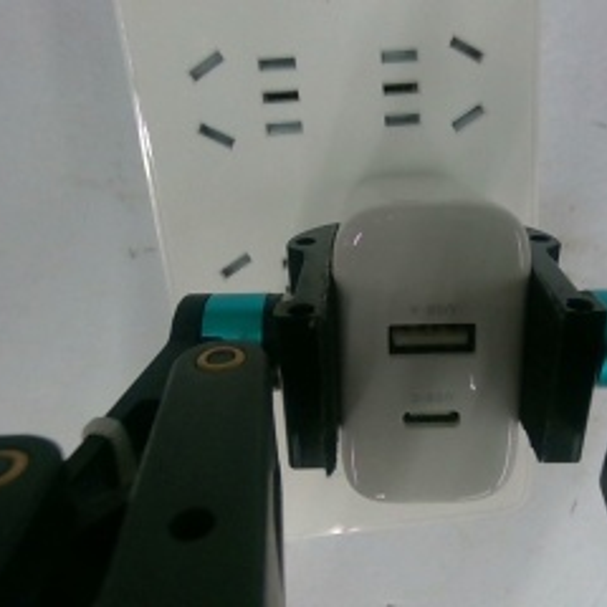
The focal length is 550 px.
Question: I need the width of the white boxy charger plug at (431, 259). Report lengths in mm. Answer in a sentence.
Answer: The true width of the white boxy charger plug at (431, 259) is 27 mm.

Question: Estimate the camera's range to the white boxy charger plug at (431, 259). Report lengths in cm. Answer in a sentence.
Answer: The range from the camera to the white boxy charger plug at (431, 259) is 8.5 cm.

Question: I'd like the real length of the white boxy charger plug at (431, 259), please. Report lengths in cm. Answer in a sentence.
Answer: The maximum extent of the white boxy charger plug at (431, 259) is roughly 4.6 cm.

